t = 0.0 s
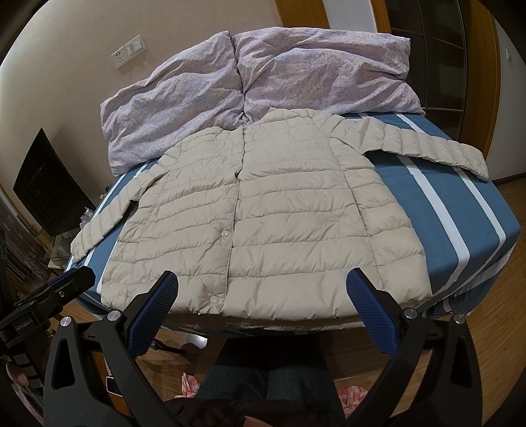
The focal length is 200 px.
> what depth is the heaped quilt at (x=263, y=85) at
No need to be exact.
around 0.53 m
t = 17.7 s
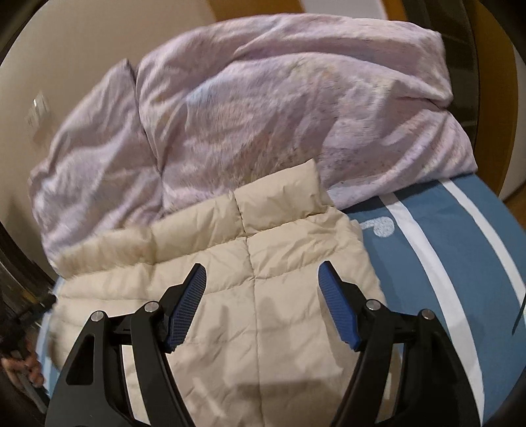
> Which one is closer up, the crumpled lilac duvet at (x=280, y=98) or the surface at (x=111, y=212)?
the crumpled lilac duvet at (x=280, y=98)
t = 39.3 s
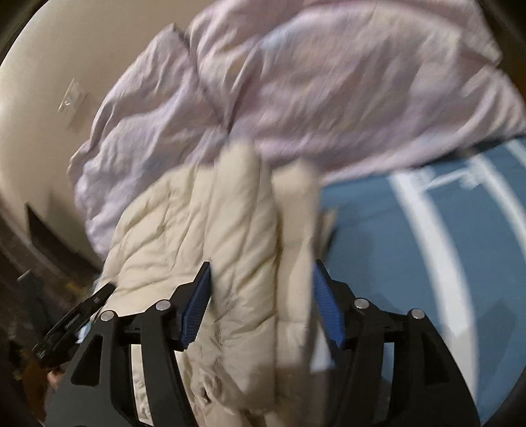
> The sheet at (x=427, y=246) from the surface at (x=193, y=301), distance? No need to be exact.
around 0.19 m
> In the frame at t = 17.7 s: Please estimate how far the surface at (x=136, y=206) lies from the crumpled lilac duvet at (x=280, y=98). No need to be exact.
around 0.31 m
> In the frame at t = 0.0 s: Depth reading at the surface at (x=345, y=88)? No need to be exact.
around 0.46 m
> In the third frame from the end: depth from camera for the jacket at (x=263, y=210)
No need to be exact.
around 0.30 m
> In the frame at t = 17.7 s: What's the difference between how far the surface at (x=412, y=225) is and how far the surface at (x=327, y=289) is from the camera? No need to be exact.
around 0.11 m
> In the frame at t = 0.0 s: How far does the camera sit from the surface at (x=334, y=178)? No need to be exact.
around 0.31 m
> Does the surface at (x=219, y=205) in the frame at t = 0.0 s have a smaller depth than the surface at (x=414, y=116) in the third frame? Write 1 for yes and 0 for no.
0
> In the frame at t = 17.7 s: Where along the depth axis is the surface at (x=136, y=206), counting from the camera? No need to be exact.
around 0.33 m
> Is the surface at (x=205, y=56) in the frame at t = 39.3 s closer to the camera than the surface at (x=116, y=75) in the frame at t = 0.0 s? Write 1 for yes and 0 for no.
1
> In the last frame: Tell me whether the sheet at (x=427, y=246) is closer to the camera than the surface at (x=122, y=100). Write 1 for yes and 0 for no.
1
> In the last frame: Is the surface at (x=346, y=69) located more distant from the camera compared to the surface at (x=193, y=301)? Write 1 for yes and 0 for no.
1
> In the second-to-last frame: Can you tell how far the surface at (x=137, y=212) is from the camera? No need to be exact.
around 0.33 m
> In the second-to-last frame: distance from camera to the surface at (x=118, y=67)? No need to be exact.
around 0.23 m
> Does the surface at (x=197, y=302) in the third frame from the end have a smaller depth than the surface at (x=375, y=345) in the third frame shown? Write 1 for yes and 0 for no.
0
